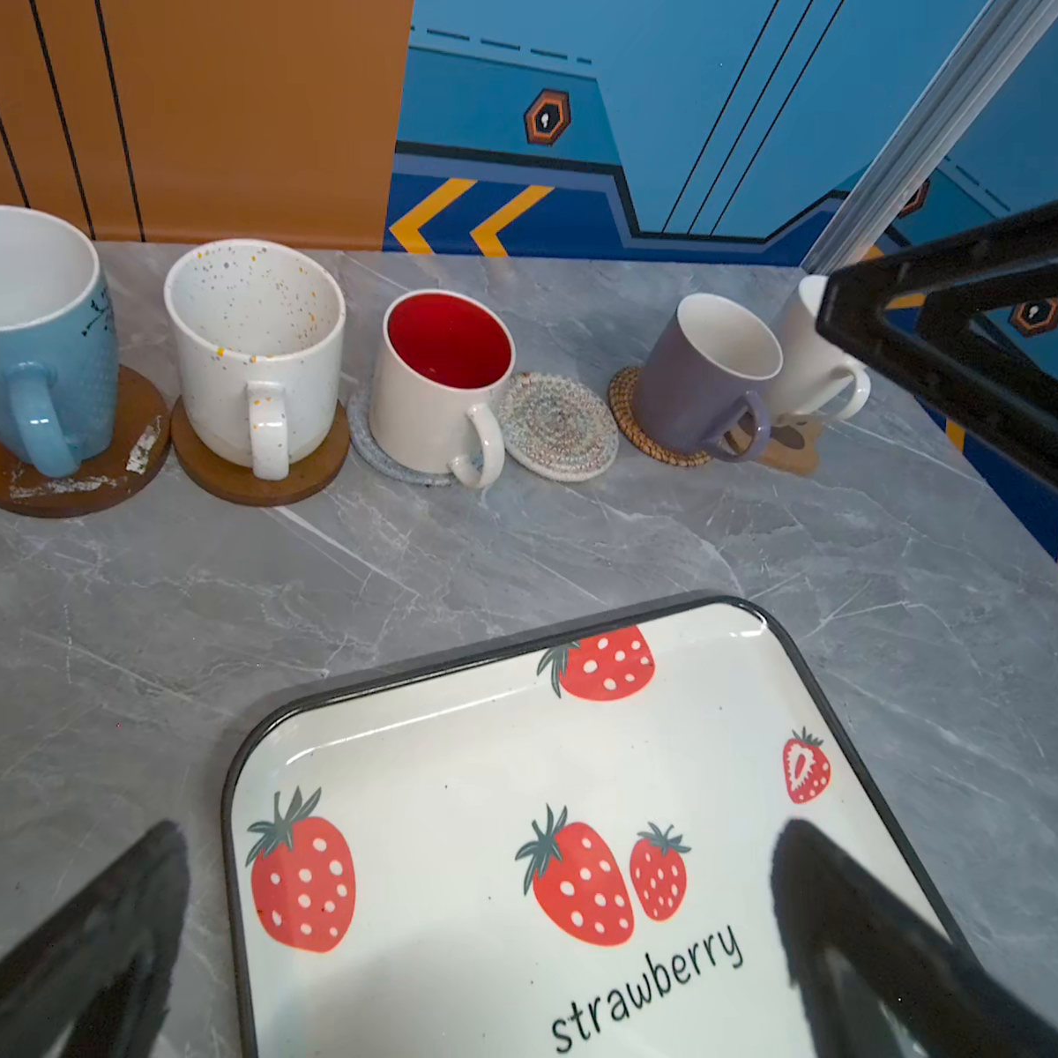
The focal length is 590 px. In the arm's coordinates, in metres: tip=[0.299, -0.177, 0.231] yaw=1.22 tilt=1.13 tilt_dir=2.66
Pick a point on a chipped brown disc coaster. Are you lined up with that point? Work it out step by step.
Chipped brown disc coaster: pixel (118, 472)
Spot straight below the gripper: (342, 952)
Offset right in the picture ≈ -0.156 m
Offset up in the picture ≈ 0.213 m
Picture right, in the arm's axes = (cos(yaw), sin(yaw)) = (cos(1.22), sin(1.22)) = (0.344, 0.939)
Picture up, in the arm's axes = (-sin(yaw), cos(yaw)) = (-0.939, 0.344)
Move = offset right × picture right + offset up × picture up = -0.156 × (0.344, 0.939) + 0.213 × (-0.939, 0.344) = (-0.254, -0.073) m
Goal = tip + move = (0.299, -0.177) + (-0.254, -0.073) = (0.045, -0.250) m
Length of the move = √((-0.254)² + (-0.073)²) = 0.264 m
Lined up (within 0.02 m)? 0.264 ≥ 0.02, so no
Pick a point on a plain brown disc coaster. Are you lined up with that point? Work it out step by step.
Plain brown disc coaster: pixel (224, 479)
Spot straight below the gripper: (342, 952)
Offset right in the picture ≈ -0.100 m
Offset up in the picture ≈ 0.220 m
Picture right, in the arm's axes = (cos(yaw), sin(yaw)) = (cos(1.22), sin(1.22)) = (0.344, 0.939)
Picture up, in the arm's axes = (-sin(yaw), cos(yaw)) = (-0.939, 0.344)
Move = offset right × picture right + offset up × picture up = -0.100 × (0.344, 0.939) + 0.220 × (-0.939, 0.344) = (-0.241, -0.018) m
Goal = tip + move = (0.299, -0.177) + (-0.241, -0.018) = (0.058, -0.195) m
Length of the move = √((-0.241)² + (-0.018)²) = 0.242 m
Lined up (within 0.02 m)? 0.242 ≥ 0.02, so no
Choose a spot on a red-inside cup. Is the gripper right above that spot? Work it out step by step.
Red-inside cup: pixel (447, 336)
Spot straight below the gripper: (342, 952)
Offset right in the picture ≈ 0.021 m
Offset up in the picture ≈ 0.314 m
Picture right, in the arm's axes = (cos(yaw), sin(yaw)) = (cos(1.22), sin(1.22)) = (0.344, 0.939)
Picture up, in the arm's axes = (-sin(yaw), cos(yaw)) = (-0.939, 0.344)
Move = offset right × picture right + offset up × picture up = 0.021 × (0.344, 0.939) + 0.314 × (-0.939, 0.344) = (-0.288, 0.128) m
Goal = tip + move = (0.299, -0.177) + (-0.288, 0.128) = (0.011, -0.049) m
Length of the move = √((-0.288)² + 0.128²) = 0.315 m
Lined up (within 0.02 m)? 0.315 ≥ 0.02, so no
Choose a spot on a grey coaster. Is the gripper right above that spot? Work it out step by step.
Grey coaster: pixel (365, 446)
Spot straight below the gripper: (342, 952)
Offset right in the picture ≈ -0.020 m, ignoring height (the point only appears right of the landing spot because of the viewpoint)
Offset up in the picture ≈ 0.267 m
Picture right, in the arm's axes = (cos(yaw), sin(yaw)) = (cos(1.22), sin(1.22)) = (0.344, 0.939)
Picture up, in the arm's axes = (-sin(yaw), cos(yaw)) = (-0.939, 0.344)
Move = offset right × picture right + offset up × picture up = -0.020 × (0.344, 0.939) + 0.267 × (-0.939, 0.344) = (-0.258, 0.073) m
Goal = tip + move = (0.299, -0.177) + (-0.258, 0.073) = (0.041, -0.104) m
Length of the move = √((-0.258)² + 0.073²) = 0.268 m
Lined up (within 0.02 m)? 0.268 ≥ 0.02, so no
